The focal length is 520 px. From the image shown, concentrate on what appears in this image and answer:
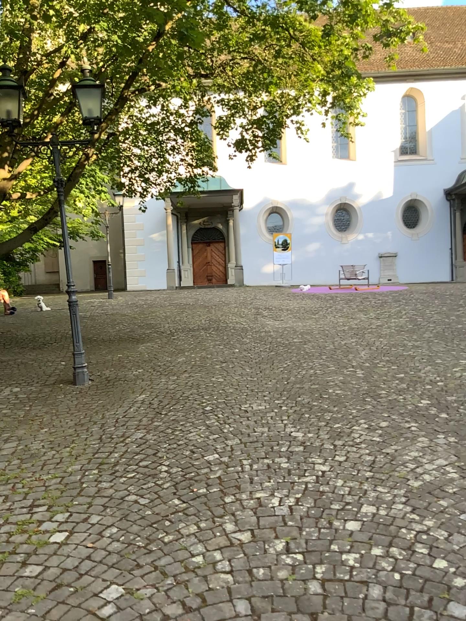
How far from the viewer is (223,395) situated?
487 centimetres

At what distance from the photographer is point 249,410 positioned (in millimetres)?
4359

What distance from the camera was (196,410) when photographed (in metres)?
4.48

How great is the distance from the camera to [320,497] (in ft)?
8.91

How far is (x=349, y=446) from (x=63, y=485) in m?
1.83

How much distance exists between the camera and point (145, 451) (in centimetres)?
360

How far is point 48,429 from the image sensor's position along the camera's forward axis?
4344mm

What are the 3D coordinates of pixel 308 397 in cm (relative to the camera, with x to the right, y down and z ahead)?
(68, 85, 463)

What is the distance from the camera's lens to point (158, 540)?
242 centimetres

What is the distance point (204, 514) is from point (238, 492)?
0.27 metres

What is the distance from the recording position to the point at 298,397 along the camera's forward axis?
465 centimetres

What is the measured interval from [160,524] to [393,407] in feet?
7.56

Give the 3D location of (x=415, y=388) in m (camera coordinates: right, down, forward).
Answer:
(1.65, 0.76, 4.64)

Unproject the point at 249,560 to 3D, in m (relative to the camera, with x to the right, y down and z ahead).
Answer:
(0.08, 1.10, 2.21)

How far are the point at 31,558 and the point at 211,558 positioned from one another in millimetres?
829

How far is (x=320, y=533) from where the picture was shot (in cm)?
237
